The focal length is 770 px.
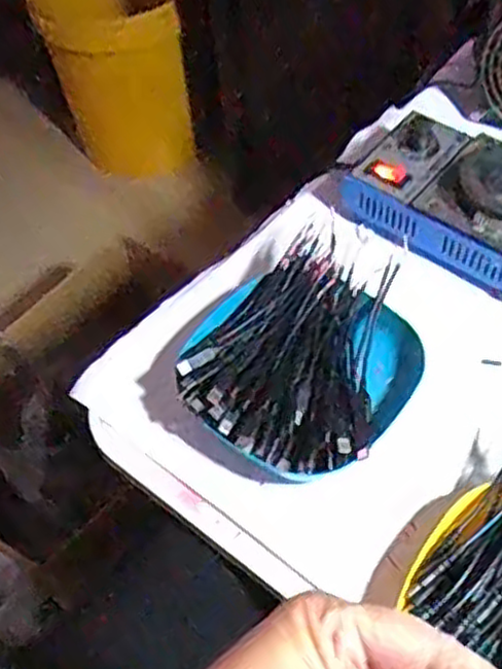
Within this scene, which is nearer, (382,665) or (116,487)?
(382,665)

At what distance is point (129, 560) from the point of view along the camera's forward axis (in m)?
0.78

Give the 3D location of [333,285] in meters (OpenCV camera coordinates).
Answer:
(0.055, -0.031, 0.515)

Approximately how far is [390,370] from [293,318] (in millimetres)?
72

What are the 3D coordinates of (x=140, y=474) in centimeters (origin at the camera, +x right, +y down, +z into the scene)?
(-6.9, 8.7, 47.4)

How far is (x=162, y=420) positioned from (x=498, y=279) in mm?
248

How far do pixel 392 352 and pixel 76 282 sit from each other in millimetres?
618

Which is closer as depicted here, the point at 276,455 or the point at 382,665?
the point at 382,665

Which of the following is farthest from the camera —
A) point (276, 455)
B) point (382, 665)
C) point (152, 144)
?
point (152, 144)

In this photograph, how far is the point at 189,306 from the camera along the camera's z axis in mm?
551

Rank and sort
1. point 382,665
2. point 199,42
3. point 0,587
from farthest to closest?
point 199,42 > point 0,587 > point 382,665

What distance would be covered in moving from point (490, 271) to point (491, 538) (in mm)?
207

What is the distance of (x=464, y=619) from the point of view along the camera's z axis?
1.219 ft

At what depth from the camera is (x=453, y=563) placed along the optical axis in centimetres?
39.3

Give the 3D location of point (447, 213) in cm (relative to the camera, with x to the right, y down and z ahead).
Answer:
(13.5, -8.2, 54.1)

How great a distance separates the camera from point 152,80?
1385 mm

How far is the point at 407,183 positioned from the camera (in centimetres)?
56.5

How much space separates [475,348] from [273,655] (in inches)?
13.04

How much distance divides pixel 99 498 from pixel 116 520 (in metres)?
0.04

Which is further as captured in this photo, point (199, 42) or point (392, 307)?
point (199, 42)

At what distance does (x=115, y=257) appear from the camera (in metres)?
1.04

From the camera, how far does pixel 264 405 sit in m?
0.47

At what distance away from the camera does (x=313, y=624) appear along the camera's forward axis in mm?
239
